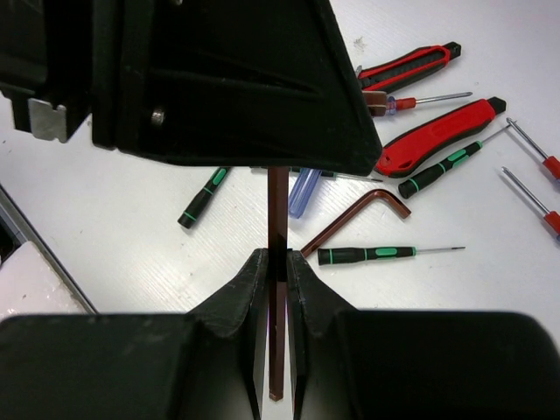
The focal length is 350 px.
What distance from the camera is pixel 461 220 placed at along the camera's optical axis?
348 mm

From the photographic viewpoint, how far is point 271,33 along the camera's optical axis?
8.7 centimetres

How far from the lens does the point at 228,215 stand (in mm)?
386

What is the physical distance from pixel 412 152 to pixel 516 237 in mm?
131

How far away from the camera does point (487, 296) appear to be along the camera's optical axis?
1.078 ft

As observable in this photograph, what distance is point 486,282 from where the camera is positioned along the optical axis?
33.2 cm

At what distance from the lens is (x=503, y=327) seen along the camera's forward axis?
3.2 cm

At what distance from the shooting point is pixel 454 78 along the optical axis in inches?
15.03

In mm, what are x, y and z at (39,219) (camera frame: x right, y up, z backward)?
(-294, -13, -422)

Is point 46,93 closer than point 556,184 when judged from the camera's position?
Yes

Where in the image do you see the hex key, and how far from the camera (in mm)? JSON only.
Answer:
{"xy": [278, 210], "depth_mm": 133}

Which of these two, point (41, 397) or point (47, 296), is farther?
point (47, 296)

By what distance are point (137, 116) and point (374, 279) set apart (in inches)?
12.22

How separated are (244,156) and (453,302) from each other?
0.310 meters

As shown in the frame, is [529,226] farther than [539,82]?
No

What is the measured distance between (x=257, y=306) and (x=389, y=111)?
335mm

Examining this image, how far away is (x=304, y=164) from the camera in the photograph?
11.2 cm

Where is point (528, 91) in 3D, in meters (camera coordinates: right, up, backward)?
(0.271, 0.126, -0.366)
